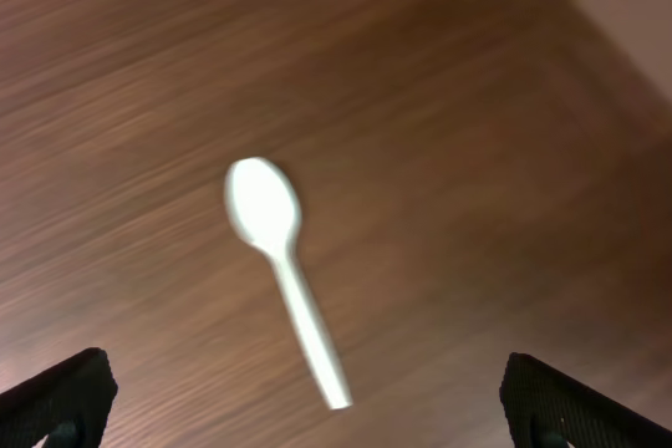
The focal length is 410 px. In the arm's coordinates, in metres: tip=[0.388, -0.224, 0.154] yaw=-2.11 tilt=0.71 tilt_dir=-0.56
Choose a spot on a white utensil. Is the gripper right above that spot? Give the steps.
White utensil: pixel (264, 212)
Spot straight below the gripper: (301, 350)
Gap right in the picture: about -0.026 m
Gap up in the picture: about 0.086 m
Picture right, in the arm's axes = (cos(yaw), sin(yaw)) = (cos(-2.11), sin(-2.11)) = (-0.513, -0.858)
Picture up, in the arm's axes = (-sin(yaw), cos(yaw)) = (0.858, -0.513)
Move = gap right * picture right + gap up * picture up = -0.026 * (-0.513, -0.858) + 0.086 * (0.858, -0.513) = (0.087, -0.022) m
Target = tip + move = (0.388, -0.224) + (0.087, -0.022) = (0.475, -0.246) m
Distance to move = sqrt(0.087^2 + (-0.022)^2) = 0.090 m
Lined up (within 0.02 m)? 0.090 >= 0.02, so no
